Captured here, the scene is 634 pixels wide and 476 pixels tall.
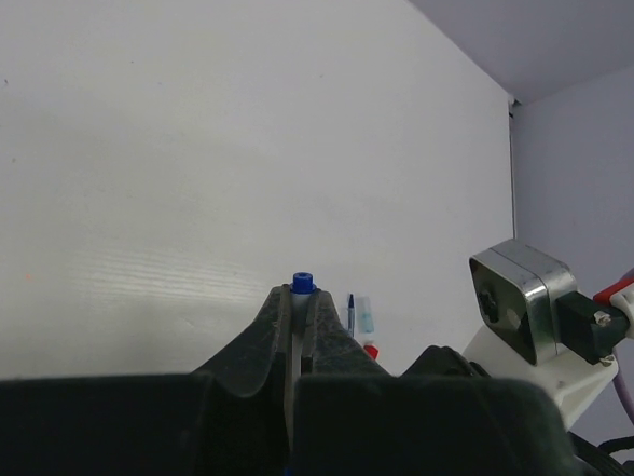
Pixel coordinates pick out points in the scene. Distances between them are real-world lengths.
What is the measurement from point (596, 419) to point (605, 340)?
62.7 centimetres

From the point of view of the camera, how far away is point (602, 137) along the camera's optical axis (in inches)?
27.80

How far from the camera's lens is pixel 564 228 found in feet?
2.37

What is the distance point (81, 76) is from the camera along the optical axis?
30.1cm

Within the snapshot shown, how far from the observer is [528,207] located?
0.78 metres

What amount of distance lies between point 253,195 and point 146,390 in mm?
358

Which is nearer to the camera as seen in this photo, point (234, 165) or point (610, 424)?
point (234, 165)

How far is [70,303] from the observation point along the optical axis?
0.28 m

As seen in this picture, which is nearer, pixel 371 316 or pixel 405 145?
pixel 371 316

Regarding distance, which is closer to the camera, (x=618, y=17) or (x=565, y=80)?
(x=618, y=17)

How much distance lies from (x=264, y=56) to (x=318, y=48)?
0.261 ft

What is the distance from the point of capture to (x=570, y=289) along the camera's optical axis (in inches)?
6.42

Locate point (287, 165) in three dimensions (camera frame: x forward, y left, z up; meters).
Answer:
(0.414, 0.029, 0.070)

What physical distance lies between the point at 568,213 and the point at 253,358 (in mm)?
782

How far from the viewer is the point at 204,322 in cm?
33.6

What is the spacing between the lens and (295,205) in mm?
415

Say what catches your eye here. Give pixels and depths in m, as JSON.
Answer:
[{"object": "light blue tube", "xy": [366, 313], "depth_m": 0.454}]

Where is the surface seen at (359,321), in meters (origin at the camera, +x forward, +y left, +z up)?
(0.450, -0.046, -0.089)
